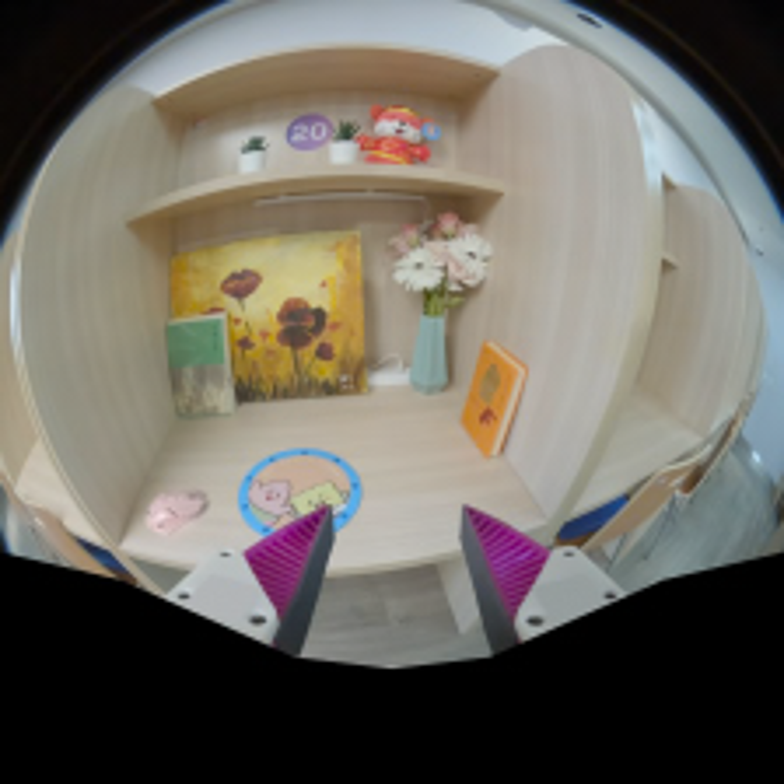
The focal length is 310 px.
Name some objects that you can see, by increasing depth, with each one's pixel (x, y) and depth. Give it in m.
small potted plant: [253, 152], 0.385 m
small potted plant: [344, 148], 0.410 m
red plush toy: [397, 134], 0.480 m
orange book: [498, 379], 0.533 m
flower bouquet: [446, 257], 0.575 m
green book: [201, 376], 0.631 m
yellow flower painting: [292, 306], 0.664 m
teal vase: [428, 372], 0.732 m
white power strip: [386, 376], 0.815 m

